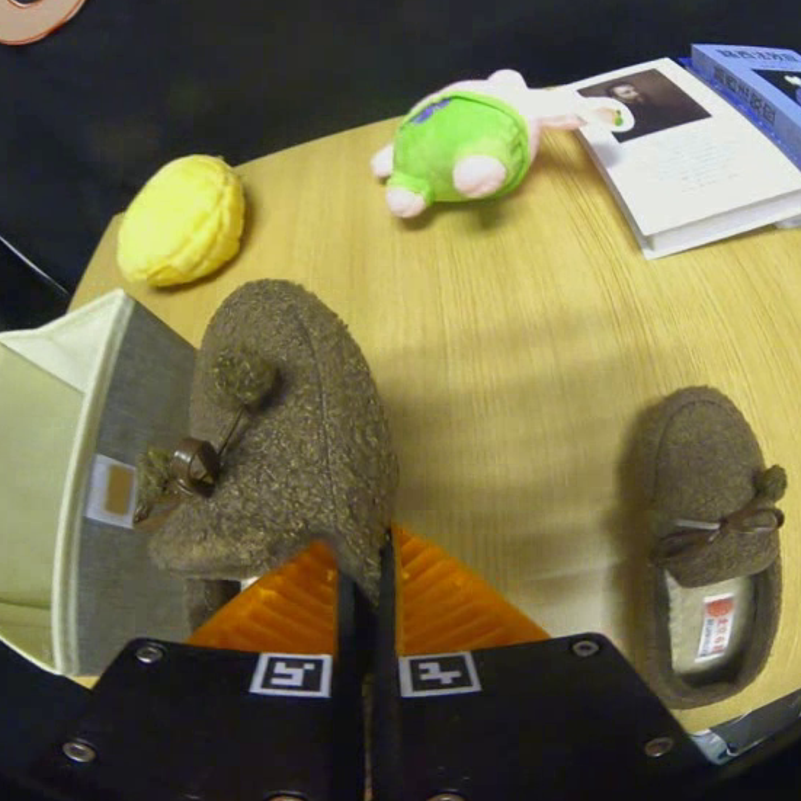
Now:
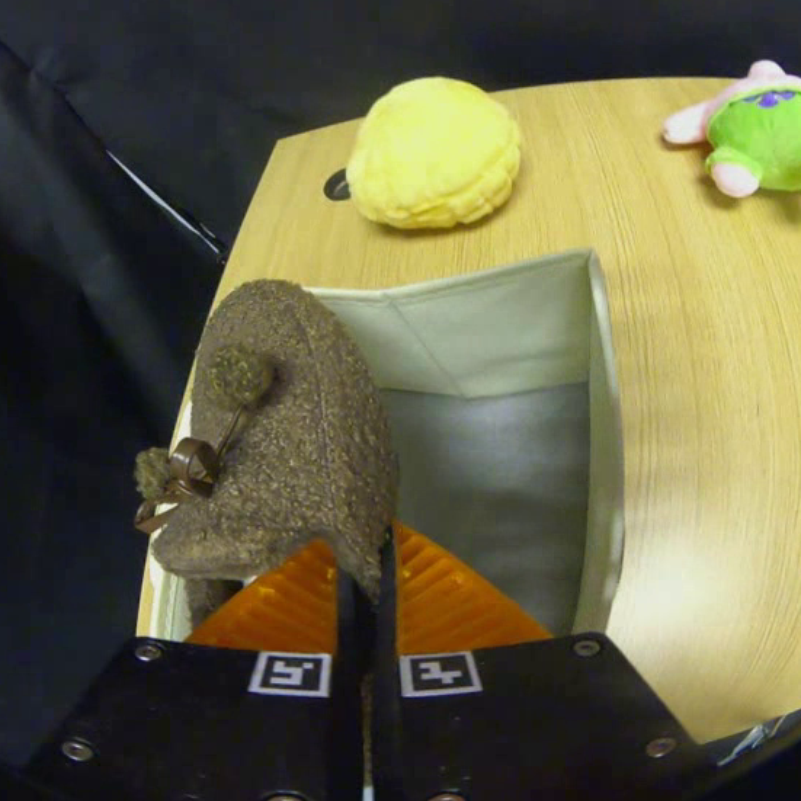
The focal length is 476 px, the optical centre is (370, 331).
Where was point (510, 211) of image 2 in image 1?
[239, 262]
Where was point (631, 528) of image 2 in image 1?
hidden
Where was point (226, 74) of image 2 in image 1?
[70, 160]
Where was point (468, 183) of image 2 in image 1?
[181, 246]
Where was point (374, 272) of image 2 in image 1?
hidden
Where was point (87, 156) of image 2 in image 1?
out of view
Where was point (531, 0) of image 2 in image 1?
[288, 69]
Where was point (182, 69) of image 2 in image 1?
[39, 157]
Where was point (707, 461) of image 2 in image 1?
hidden
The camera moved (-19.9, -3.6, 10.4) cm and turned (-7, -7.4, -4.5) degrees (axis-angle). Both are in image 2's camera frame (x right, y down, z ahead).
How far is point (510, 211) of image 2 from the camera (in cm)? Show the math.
In image 1: (239, 262)
Lens distortion: too large to triangulate
Estimated depth ≈ 41.2 cm
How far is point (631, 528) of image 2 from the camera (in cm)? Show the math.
In image 1: hidden, so can't triangulate
Estimated depth ≈ 25.0 cm
